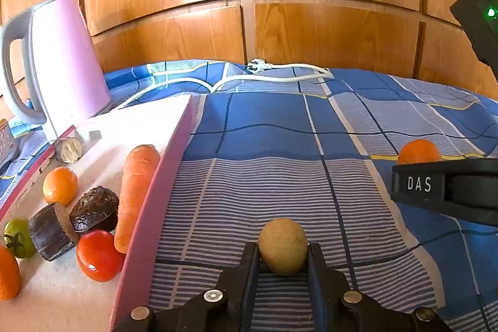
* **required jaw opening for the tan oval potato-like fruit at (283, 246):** 2.4 cm
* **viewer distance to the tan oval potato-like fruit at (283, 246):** 10.9 cm
